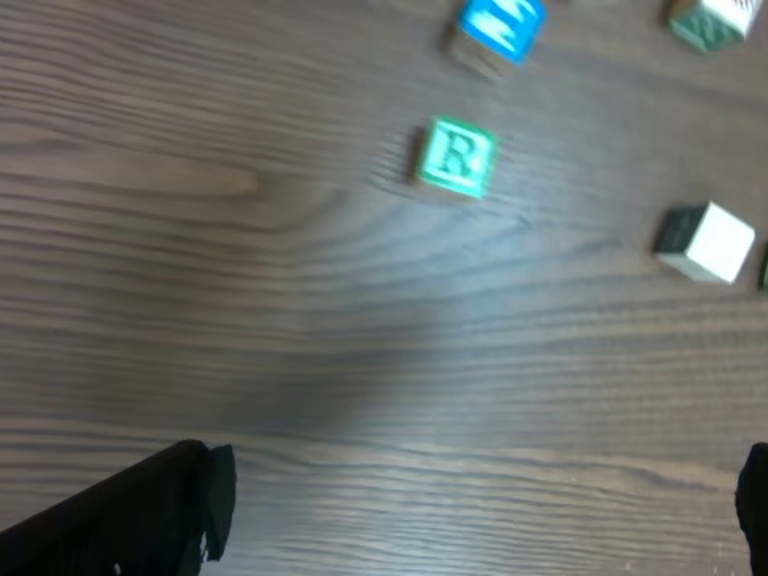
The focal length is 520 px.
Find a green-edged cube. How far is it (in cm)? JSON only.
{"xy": [460, 144], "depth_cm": 22.6}
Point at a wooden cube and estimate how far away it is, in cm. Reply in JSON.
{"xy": [706, 240], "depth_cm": 25.6}
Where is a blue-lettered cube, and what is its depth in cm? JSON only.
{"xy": [500, 23], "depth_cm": 22.5}
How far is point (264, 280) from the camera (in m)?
0.243
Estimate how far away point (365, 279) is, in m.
0.253
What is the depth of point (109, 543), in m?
0.074
